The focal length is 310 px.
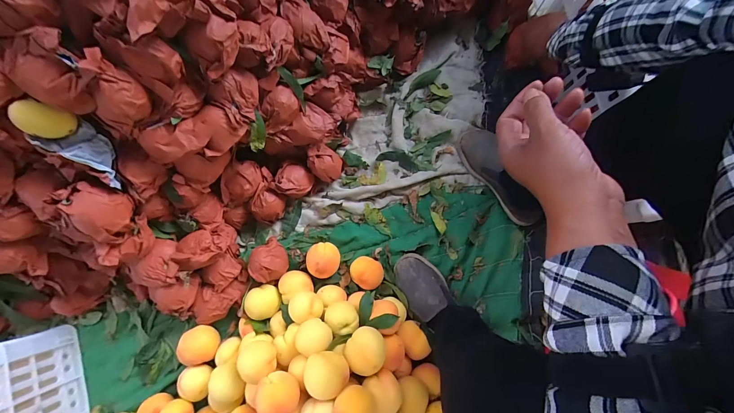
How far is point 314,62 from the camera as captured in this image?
61.1 cm

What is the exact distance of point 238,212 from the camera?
0.69 meters

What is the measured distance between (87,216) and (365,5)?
25.43 inches

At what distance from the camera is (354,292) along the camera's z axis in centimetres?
69.8

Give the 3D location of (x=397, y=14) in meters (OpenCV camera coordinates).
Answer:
(0.066, -0.415, 0.674)

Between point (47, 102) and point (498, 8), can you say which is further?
point (498, 8)

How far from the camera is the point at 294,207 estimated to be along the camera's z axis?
74.5 centimetres

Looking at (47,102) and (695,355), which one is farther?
(47,102)

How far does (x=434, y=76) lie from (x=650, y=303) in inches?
27.24

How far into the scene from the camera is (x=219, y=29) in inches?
17.56

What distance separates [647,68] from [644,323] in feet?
1.15

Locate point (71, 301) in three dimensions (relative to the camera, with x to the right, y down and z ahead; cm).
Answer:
(-65.1, 21.1, 68.8)

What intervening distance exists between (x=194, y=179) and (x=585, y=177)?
1.925 feet

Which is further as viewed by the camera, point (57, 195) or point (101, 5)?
point (57, 195)

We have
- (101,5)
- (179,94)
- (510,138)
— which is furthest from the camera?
(179,94)

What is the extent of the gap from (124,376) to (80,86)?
640 mm

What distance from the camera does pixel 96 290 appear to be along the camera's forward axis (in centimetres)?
71.2

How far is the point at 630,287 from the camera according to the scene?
0.623 ft

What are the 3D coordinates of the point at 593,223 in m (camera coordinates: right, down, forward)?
(0.150, 0.011, 0.206)

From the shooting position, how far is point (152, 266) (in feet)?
1.96

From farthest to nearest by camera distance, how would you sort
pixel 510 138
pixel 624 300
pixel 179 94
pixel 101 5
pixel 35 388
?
pixel 35 388 > pixel 179 94 > pixel 101 5 > pixel 510 138 > pixel 624 300

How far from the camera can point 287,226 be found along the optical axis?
28.87 inches

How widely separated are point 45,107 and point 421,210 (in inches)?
25.96
